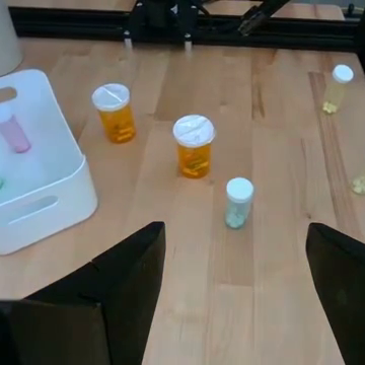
The side-to-side move that centers the gripper on the pink bottle at pixel (x=10, y=130) is 0.25 meters left.
The forward offset of the pink bottle at pixel (x=10, y=130) from the gripper's fingertips along the approach axis is 0.30 meters.
